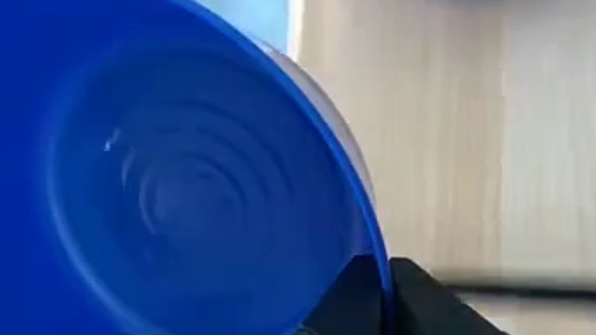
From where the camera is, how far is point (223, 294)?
0.151 metres

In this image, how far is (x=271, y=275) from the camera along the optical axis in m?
0.146

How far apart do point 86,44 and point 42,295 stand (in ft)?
0.222

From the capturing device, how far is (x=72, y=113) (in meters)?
0.143

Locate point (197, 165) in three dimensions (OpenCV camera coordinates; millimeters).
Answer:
(-25, 0, 144)

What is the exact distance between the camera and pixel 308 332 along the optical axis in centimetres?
7.2

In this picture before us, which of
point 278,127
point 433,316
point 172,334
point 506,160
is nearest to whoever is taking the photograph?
point 433,316

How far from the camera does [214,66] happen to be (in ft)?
0.436

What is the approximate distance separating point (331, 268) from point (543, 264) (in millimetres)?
281

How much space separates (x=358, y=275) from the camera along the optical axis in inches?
3.67

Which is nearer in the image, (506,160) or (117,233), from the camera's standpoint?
(117,233)

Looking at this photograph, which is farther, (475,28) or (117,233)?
(475,28)

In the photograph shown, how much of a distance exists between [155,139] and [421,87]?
0.281 m

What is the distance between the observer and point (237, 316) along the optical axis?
151 millimetres

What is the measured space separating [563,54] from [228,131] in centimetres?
32.5

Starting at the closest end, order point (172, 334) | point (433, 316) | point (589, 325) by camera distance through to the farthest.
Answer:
1. point (433, 316)
2. point (172, 334)
3. point (589, 325)

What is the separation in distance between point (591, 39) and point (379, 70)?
148mm

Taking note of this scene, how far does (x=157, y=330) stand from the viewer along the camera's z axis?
156 mm

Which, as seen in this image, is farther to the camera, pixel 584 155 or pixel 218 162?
pixel 584 155

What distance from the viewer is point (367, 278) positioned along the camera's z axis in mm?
93

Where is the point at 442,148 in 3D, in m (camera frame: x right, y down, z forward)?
(0.105, -0.014, 0.405)

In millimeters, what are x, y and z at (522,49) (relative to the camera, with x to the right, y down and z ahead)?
(162, -85, 397)

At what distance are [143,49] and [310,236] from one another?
0.194 feet
